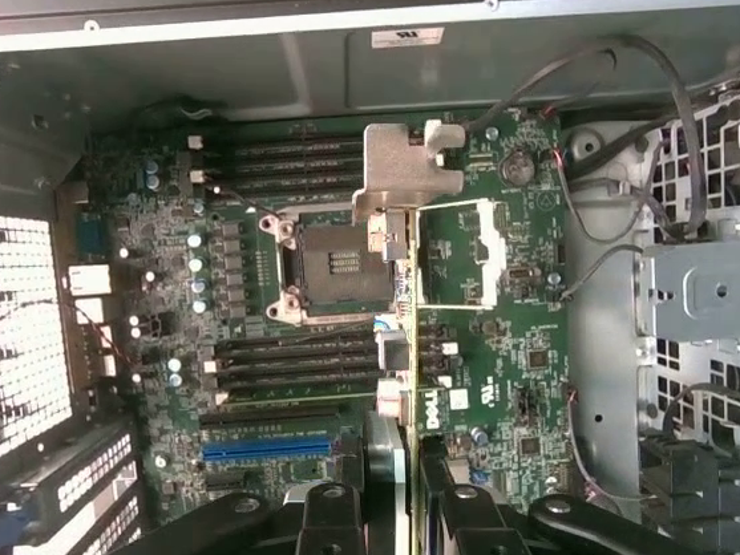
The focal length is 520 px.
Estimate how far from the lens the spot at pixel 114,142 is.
around 32.5 cm

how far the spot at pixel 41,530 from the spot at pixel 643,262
around 31.5 cm

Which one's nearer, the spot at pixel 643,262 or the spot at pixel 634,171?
the spot at pixel 643,262

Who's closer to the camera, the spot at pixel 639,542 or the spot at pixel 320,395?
the spot at pixel 639,542

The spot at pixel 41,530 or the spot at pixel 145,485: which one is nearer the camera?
the spot at pixel 41,530

